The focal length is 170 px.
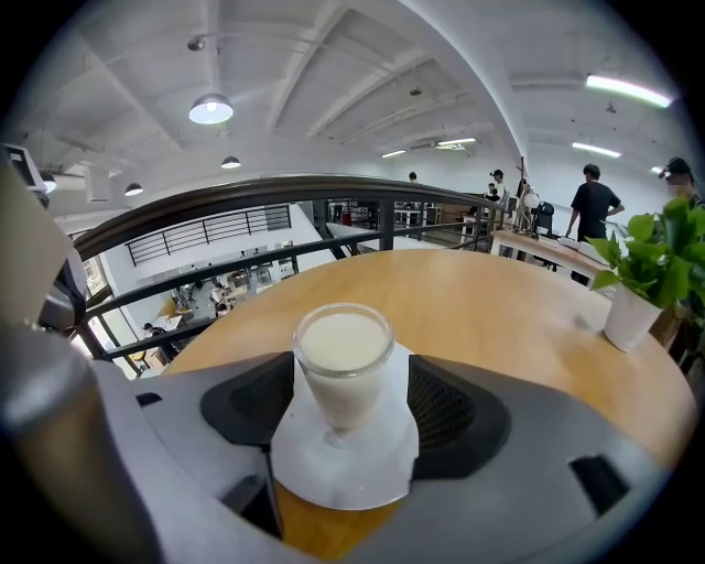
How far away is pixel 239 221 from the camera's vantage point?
4.880 metres

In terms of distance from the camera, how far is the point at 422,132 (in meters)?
3.931

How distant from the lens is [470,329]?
0.187m

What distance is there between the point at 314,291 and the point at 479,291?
311 mm

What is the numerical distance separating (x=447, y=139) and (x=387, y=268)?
630.4 centimetres

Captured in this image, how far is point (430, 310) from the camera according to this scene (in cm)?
23.3

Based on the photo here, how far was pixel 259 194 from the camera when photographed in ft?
1.333

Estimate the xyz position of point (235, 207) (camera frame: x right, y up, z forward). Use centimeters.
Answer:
(-32.1, 19.8, 39.2)

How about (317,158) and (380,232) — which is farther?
(317,158)

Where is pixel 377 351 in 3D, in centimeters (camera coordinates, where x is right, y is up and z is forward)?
(1.3, -3.4, 7.3)

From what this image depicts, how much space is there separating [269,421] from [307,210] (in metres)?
6.397

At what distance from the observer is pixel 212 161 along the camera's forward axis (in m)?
3.646

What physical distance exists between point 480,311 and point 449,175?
651.1 cm

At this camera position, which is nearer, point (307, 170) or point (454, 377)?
point (454, 377)

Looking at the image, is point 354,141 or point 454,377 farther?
point 354,141

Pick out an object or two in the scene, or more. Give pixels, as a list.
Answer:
- white round dish (353, 475)

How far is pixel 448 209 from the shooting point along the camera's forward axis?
4.885 metres

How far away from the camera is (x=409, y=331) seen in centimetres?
19.7
